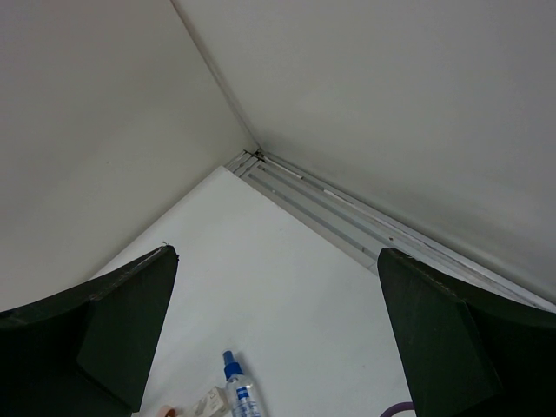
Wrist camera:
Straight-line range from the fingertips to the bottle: 34 centimeters.
